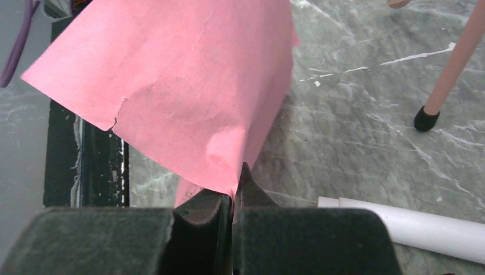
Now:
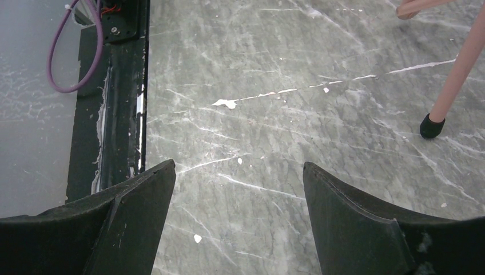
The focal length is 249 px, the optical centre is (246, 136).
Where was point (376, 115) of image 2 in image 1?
[369, 109]
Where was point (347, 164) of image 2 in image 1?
[341, 161]
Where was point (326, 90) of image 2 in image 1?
[317, 83]
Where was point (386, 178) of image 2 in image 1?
[381, 173]
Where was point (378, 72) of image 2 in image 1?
[370, 64]
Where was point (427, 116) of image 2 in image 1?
[422, 109]
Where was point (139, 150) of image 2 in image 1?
[121, 153]
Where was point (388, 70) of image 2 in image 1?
[380, 62]
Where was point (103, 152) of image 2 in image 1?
[82, 155]
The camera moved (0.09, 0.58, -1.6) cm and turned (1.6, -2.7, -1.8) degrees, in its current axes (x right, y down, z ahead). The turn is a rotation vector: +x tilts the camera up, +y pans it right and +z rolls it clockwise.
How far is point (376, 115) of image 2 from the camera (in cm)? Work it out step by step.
In image 1: (369, 109)
Lens distortion: small
Corrected for the turn = (369, 109) rotated by (-1.6, 2.7, 1.8) degrees = (384, 120)
Shift in x = 384 - 376 = 8 px, too small to triangulate
Depth ≈ 29.6 cm
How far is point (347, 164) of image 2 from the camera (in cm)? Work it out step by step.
In image 1: (341, 161)
Lens distortion: small
Corrected for the turn = (341, 161) rotated by (-1.6, 2.7, 1.8) degrees = (354, 172)
Shift in y = 172 - 164 = 8 px, too small to triangulate
Depth ≈ 28.8 cm
